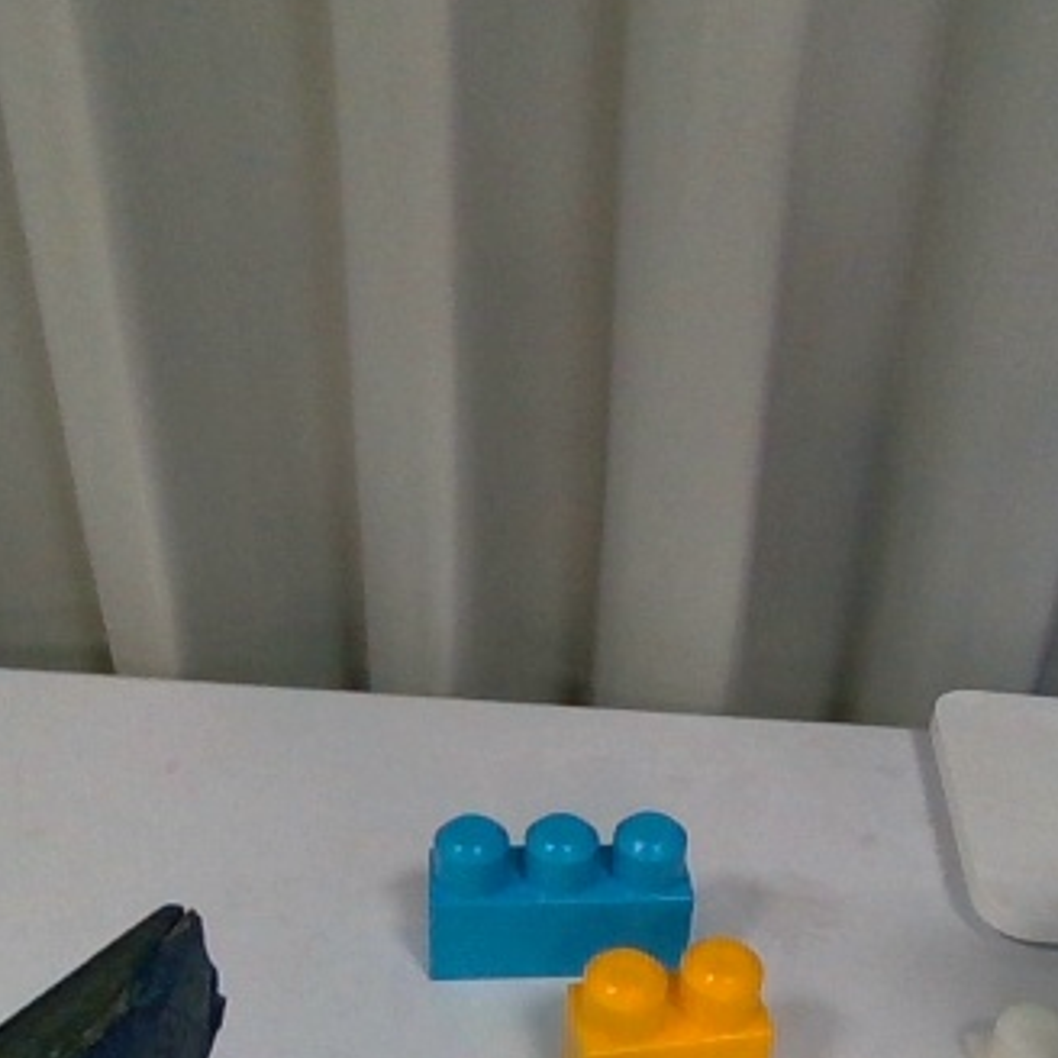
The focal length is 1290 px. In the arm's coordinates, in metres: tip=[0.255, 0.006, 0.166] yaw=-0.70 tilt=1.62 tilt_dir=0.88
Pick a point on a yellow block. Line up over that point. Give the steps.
Yellow block: at (675, 1030)
Spot straight below the gripper: below the picture
Offset right in the picture ≈ 0.016 m
Offset up in the picture ≈ 0.241 m
Picture right, in the arm's axes = (cos(yaw), sin(yaw)) = (cos(-0.70), sin(-0.70)) = (0.765, -0.644)
Picture up, in the arm's axes = (-sin(yaw), cos(yaw)) = (0.644, 0.765)
Move = offset right × picture right + offset up × picture up = 0.016 × (0.765, -0.644) + 0.241 × (0.644, 0.765) = (0.167, 0.174) m
Target = tip + move = (0.255, 0.006) + (0.167, 0.174) = (0.422, 0.180) m
Length of the move = √(0.167² + 0.174²) = 0.241 m
Lined up already (within 0.02 m)? 0.241 ≥ 0.02, so no
